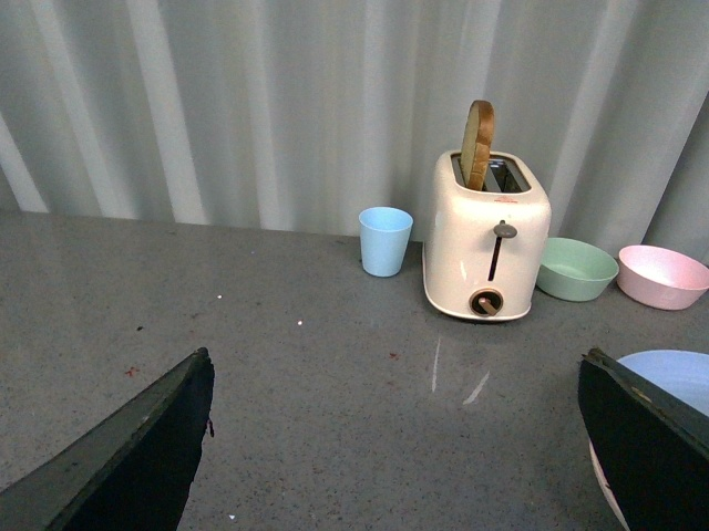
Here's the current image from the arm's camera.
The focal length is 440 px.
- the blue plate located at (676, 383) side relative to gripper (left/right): right
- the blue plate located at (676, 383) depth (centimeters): 42
